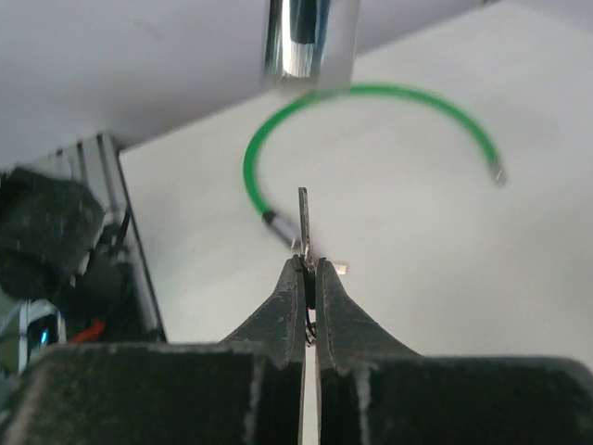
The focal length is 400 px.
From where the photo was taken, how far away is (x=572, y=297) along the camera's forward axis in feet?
1.057

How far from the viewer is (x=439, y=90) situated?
542mm

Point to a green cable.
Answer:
[365, 92]

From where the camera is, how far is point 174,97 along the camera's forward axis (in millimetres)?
625

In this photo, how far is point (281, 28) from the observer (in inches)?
3.96

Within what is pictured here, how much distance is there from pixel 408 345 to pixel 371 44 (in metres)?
0.562

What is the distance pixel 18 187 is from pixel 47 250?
0.192 feet

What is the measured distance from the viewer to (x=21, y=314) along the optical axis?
1.374ft

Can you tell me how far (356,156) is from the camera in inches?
19.05

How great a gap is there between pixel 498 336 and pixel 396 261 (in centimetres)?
10.9

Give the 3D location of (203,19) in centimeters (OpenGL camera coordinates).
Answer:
(-13.0, 28.6, -56.5)

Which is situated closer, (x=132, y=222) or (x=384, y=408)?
(x=384, y=408)

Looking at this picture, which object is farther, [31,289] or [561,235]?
[561,235]

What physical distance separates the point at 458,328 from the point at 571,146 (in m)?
0.271

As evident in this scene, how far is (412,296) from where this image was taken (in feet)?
1.152

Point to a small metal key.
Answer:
(301,222)

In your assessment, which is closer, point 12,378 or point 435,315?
point 435,315

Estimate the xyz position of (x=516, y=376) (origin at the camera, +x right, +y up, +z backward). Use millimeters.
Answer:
(18, -13, -32)

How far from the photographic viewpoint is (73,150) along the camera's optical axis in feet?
1.960
